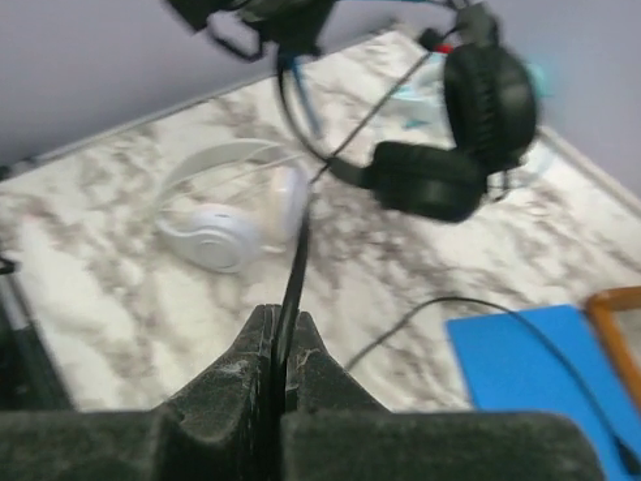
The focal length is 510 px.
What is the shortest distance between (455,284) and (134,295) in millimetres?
368

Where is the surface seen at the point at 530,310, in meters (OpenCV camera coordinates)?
(0.243, 0.081, 0.590)

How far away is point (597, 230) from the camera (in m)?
0.676

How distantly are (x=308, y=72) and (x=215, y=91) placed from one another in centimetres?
14.9

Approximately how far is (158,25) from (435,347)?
1.786 feet

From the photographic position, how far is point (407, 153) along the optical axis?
0.402 meters

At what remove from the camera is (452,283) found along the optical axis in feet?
1.990

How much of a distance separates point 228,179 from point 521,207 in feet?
1.285

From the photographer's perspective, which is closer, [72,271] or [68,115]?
[72,271]

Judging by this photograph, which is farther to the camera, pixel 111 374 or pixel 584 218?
pixel 584 218

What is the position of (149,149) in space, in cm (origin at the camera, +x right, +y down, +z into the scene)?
(-23.2, -12.4, 69.1)

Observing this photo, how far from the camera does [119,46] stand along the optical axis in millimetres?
671

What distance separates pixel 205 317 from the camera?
55.4 cm

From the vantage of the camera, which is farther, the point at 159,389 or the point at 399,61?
the point at 399,61

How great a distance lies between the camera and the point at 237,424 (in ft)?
0.224

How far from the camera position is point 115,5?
63.0cm

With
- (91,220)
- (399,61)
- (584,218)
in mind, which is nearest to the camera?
(91,220)

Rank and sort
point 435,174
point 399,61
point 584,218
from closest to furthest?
point 435,174, point 584,218, point 399,61

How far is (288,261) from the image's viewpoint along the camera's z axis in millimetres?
607

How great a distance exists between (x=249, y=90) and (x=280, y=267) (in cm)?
32.1

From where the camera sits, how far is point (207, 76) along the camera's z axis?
792mm

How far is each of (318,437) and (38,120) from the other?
2.503 feet

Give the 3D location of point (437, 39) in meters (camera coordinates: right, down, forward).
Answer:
(0.197, -0.339, 0.873)
